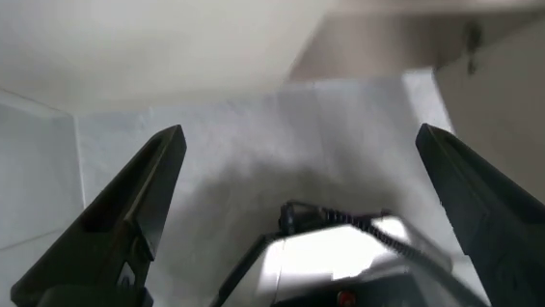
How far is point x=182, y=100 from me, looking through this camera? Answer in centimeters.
Estimated at 57.8 centimeters.
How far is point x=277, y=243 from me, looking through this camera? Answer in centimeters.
Estimated at 52.6 centimeters.
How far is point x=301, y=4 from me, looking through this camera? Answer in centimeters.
Estimated at 28.7 centimeters.
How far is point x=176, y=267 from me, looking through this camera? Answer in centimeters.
Estimated at 74.4 centimeters.
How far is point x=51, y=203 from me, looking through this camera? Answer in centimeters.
Estimated at 60.6 centimeters.
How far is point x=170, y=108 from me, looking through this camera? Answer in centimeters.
Estimated at 75.3 centimeters.
